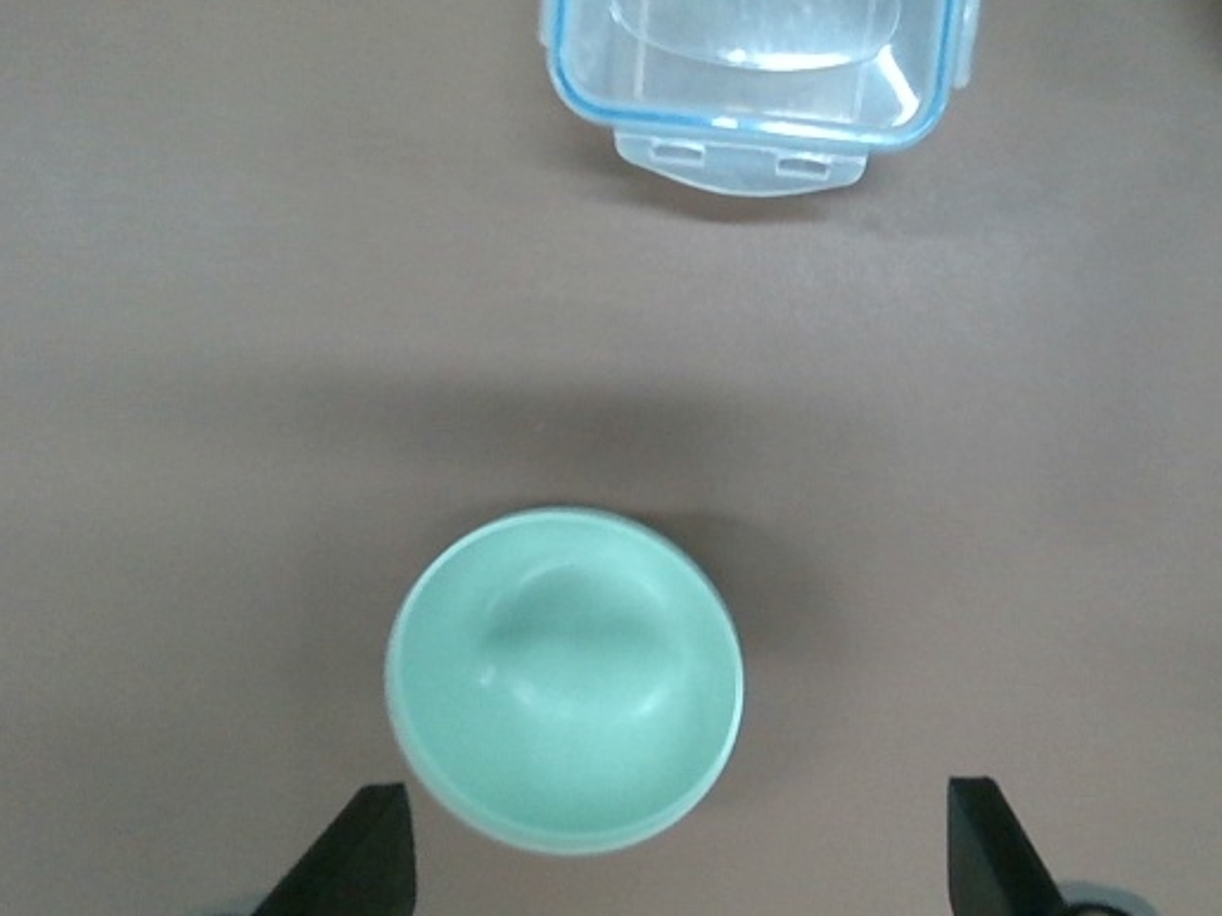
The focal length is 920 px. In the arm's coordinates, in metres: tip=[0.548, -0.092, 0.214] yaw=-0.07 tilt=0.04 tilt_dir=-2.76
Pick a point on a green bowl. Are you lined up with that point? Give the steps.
Green bowl: at (563, 651)
Spot straight below the gripper: (727, 539)
Gap right in the picture ≈ -0.069 m
Gap up in the picture ≈ -0.047 m
Picture right, in the arm's axes = (cos(yaw), sin(yaw)) = (cos(-0.07), sin(-0.07)) = (0.998, -0.070)
Picture up, in the arm's axes = (-sin(yaw), cos(yaw)) = (0.070, 0.998)
Move = gap right · picture right + gap up · picture up = -0.069 · (0.998, -0.070) + (-0.047) · (0.070, 0.998) = (-0.072, -0.042) m
New position = tip + move = (0.548, -0.092) + (-0.072, -0.042) = (0.476, -0.134) m
Length of the move = √((-0.072)² + (-0.042)²) = 0.083 m
Lined up (within 0.02 m)? 0.083 ≥ 0.02, so no
